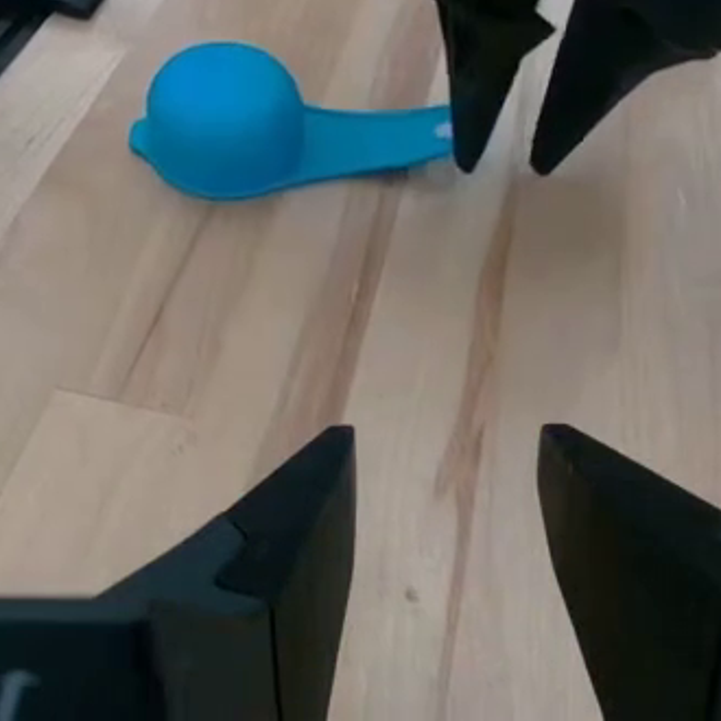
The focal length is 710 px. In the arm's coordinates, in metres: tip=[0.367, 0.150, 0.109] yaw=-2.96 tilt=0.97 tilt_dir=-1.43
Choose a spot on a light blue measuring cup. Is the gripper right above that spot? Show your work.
Light blue measuring cup: pixel (221, 114)
Spot straight below the gripper: (392, 623)
Gap right in the image ≈ -0.062 m
Gap up in the image ≈ 0.165 m
Image right, in the arm's axes = (cos(yaw), sin(yaw)) = (cos(-2.96), sin(-2.96)) = (-0.984, -0.181)
Image up, in the arm's axes = (-sin(yaw), cos(yaw)) = (0.181, -0.984)
Move = gap right · image right + gap up · image up = -0.062 · (-0.984, -0.181) + 0.165 · (0.181, -0.984) = (0.091, -0.151) m
New position = tip + move = (0.367, 0.150) + (0.091, -0.151) = (0.458, -0.001) m
Distance to move = √(0.091² + (-0.151)²) = 0.176 m
Lined up (within 0.02 m)? 0.176 ≥ 0.02, so no
